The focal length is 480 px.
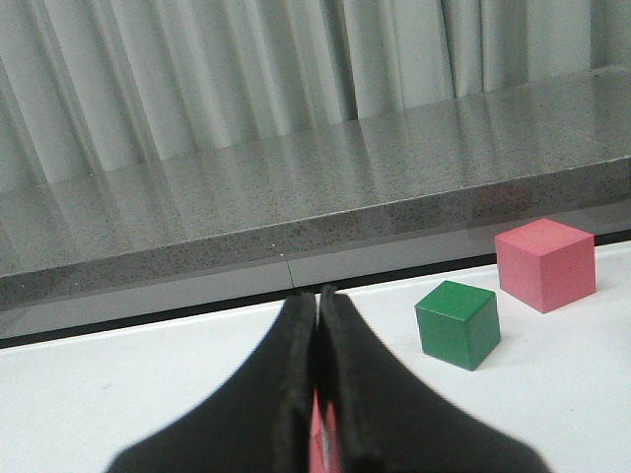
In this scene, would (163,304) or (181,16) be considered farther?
(181,16)

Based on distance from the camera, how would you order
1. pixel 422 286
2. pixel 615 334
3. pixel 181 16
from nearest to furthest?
1. pixel 615 334
2. pixel 422 286
3. pixel 181 16

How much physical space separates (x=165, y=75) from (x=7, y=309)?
69.4 centimetres

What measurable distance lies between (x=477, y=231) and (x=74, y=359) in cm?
48.2

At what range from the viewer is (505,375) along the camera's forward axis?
0.388 metres

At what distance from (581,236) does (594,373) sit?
0.423ft

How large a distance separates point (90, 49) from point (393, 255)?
3.006 ft

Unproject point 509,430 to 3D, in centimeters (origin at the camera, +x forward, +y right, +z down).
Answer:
(33.8, 13.4, 15.0)

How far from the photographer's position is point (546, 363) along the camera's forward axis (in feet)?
1.284

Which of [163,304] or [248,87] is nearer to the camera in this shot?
[163,304]

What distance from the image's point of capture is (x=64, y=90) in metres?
1.151

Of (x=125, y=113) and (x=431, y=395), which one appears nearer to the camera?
(x=431, y=395)

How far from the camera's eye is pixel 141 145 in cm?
120.8

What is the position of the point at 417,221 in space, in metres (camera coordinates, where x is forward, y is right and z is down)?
(0.537, 0.112, 0.007)

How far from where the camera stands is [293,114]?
1.145m

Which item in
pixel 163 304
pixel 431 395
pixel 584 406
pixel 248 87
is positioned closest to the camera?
pixel 431 395

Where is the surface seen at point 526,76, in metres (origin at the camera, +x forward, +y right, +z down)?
(1.128, 0.488, -0.320)

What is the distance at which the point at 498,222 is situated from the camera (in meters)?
0.534

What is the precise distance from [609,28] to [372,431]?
1.287 meters

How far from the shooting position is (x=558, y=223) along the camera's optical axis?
0.479 metres

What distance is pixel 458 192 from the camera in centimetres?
52.2

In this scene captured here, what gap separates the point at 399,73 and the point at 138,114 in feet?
2.055

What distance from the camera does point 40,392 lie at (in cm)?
51.1
